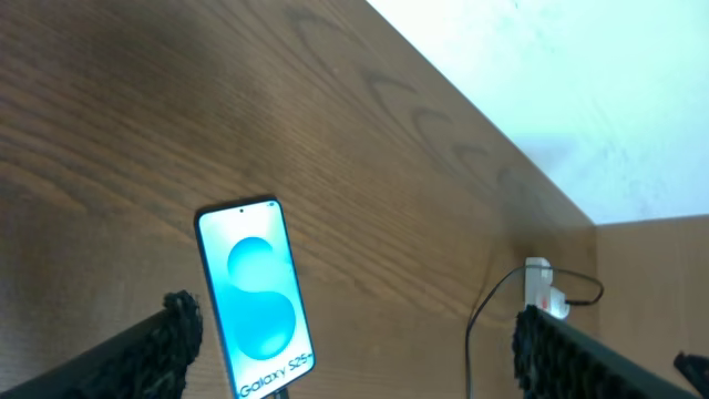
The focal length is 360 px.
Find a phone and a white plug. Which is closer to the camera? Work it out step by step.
Phone: pixel (239, 226), depth: about 29.5 cm
White plug: pixel (545, 297), depth: about 60.4 cm
Comparison: 29.5 < 60.4
Closer: phone
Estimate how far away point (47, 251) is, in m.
0.217
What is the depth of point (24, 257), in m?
0.211
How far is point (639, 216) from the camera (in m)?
0.910
